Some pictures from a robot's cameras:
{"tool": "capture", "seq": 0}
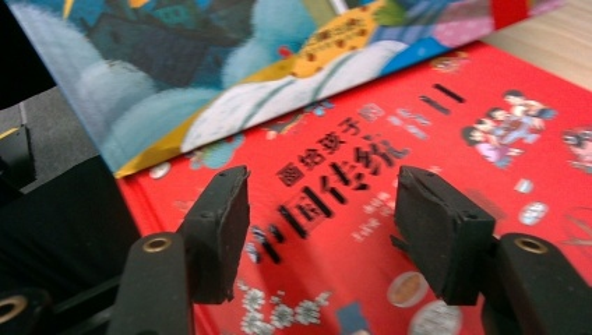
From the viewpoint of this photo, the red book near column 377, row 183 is 118 millimeters away.
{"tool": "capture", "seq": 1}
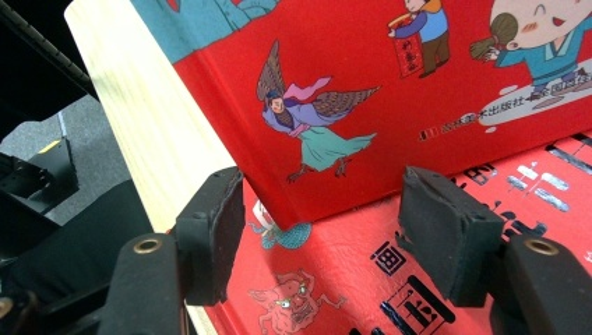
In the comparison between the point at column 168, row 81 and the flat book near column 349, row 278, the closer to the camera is the flat book near column 349, row 278.
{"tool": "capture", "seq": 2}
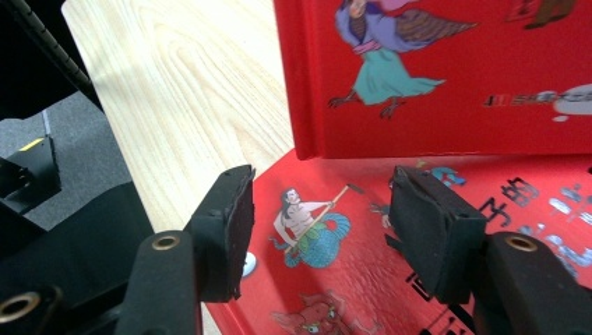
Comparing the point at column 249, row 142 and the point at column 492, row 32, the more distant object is the point at column 249, row 142.
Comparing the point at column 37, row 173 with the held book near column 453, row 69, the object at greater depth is the point at column 37, row 173.
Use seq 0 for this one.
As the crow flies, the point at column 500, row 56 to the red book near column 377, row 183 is 84 millimeters.
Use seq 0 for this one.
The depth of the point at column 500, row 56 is 135 millimeters.
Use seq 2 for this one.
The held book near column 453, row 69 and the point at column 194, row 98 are 164 millimeters apart.
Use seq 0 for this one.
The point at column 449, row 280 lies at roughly 69 millimeters from the camera.
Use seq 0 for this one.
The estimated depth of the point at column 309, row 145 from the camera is 133 millimeters.
